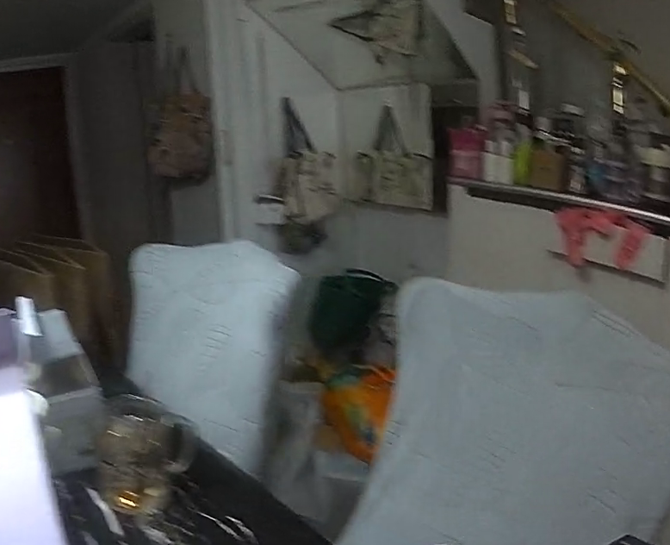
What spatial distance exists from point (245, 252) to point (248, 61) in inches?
55.65

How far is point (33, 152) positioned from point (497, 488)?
3796mm

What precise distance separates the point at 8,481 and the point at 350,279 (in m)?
1.963

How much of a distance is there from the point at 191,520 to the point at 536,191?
142.5cm

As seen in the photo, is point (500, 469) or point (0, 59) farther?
point (0, 59)

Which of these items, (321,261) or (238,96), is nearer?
(238,96)

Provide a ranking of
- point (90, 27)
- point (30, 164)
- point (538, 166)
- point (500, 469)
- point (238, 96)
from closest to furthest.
1. point (500, 469)
2. point (538, 166)
3. point (238, 96)
4. point (90, 27)
5. point (30, 164)

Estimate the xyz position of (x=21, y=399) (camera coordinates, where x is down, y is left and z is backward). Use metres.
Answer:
(0.108, 0.281, -0.407)

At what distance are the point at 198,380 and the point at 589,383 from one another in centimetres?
59.9

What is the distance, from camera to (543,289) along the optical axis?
157.8 cm

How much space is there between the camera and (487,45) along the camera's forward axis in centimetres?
188.4

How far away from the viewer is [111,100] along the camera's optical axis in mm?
3178

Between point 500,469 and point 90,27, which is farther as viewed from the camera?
point 90,27

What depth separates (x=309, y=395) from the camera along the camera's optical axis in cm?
199.9

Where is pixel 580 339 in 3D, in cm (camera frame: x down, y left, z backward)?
(6.3, -30.3, -59.5)

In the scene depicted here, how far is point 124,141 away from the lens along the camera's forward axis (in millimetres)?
3165

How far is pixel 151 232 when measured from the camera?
313.4 cm

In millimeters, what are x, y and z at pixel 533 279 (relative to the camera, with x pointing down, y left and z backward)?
(-5, -632, -1602)

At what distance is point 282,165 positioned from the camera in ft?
7.134

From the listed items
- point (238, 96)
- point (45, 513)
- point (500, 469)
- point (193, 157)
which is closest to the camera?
point (45, 513)

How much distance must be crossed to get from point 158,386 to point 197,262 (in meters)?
0.239

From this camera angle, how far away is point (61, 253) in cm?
128.4

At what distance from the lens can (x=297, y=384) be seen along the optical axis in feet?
7.270
